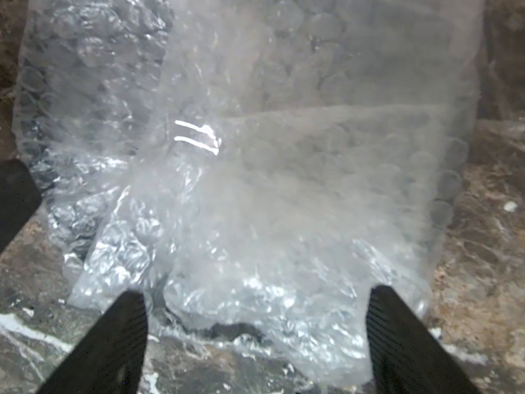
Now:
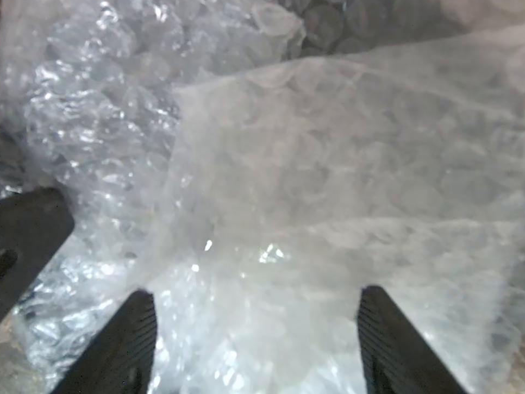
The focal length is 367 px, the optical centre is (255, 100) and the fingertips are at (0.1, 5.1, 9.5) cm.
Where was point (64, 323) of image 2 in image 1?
[79, 205]
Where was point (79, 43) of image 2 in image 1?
out of view
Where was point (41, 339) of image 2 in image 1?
[60, 221]
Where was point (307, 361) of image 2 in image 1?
[278, 234]
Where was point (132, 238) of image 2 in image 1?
[133, 135]
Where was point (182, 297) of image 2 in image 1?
[174, 181]
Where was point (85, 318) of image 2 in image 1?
[95, 202]
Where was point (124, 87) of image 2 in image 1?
[128, 4]
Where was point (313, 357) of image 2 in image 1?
[283, 231]
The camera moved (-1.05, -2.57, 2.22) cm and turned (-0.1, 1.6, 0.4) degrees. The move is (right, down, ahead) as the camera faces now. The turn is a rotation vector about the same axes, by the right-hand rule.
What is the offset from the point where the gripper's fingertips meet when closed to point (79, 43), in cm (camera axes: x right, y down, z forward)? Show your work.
In image 1: out of view, so can't triangulate
Depth by eye: about 9.7 cm
Right of the camera = (x - centre x) * depth / focal length = (79 - 255) * 9.7 / 367 = -4.7 cm
Down from the camera = (y - centre y) * depth / focal length = (43 - 100) * 9.7 / 367 = -1.5 cm
Offset = (right, down, depth) - fingertips = (-4.7, -1.5, 9.7) - (0.1, 5.1, 9.5) = (-4.8, -6.6, 0.2) cm
Is that point where the fingertips would close? no
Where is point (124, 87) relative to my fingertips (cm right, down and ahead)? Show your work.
In image 1: (128, 4)
Lens distortion: small, but non-square pixels can throw off triangulation
Depth by eye: about 10.0 cm
Right of the camera = (x - centre x) * depth / focal length = (124 - 255) * 10.0 / 367 = -3.6 cm
Down from the camera = (y - centre y) * depth / focal length = (87 - 100) * 10.0 / 367 = -0.4 cm
Offset = (right, down, depth) - fingertips = (-3.6, -0.4, 10.0) - (0.1, 5.1, 9.5) = (-3.7, -5.5, 0.5) cm
Is that point where the fingertips would close? no
